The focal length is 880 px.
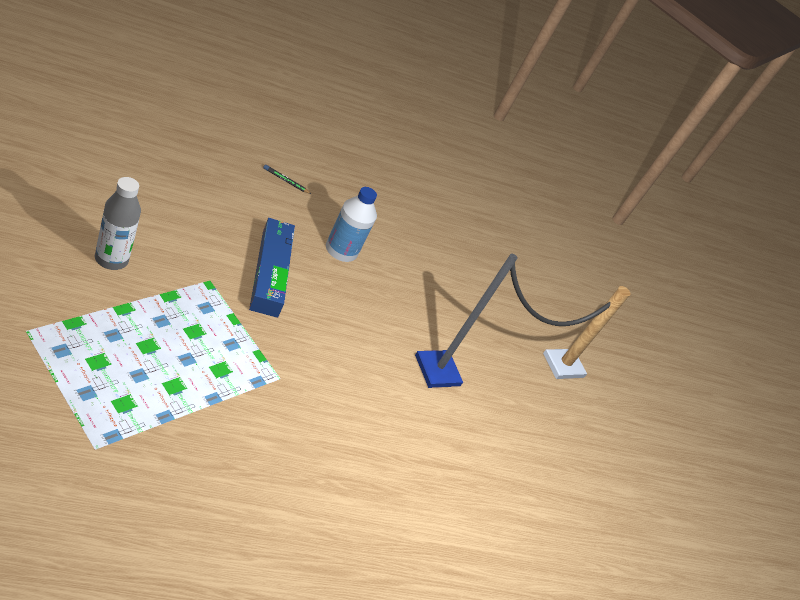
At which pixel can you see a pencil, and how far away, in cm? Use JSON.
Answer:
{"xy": [285, 179], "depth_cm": 164.0}

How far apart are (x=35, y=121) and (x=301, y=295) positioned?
1.791 feet

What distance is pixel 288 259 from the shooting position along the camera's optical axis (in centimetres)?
145.7

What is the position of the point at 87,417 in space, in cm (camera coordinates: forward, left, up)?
(116.5, 41.3, -15.5)

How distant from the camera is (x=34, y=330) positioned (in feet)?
4.013

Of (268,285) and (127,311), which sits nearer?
(127,311)

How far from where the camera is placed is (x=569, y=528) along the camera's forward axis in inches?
53.14

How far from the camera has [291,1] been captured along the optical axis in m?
2.103

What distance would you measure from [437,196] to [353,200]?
0.342 metres

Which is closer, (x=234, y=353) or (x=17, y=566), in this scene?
(x=17, y=566)

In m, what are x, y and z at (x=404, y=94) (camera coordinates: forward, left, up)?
(2.016, -0.010, 0.470)

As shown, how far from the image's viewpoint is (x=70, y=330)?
4.087 ft

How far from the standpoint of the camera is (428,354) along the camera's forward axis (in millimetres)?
1463

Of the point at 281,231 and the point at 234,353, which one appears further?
the point at 281,231

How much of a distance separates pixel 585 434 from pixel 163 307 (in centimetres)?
72.7

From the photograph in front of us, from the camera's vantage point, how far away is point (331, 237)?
5.071 ft

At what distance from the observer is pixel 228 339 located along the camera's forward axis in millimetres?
1343

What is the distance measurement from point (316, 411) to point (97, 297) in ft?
1.197

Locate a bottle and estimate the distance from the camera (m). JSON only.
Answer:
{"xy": [119, 226], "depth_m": 1.285}
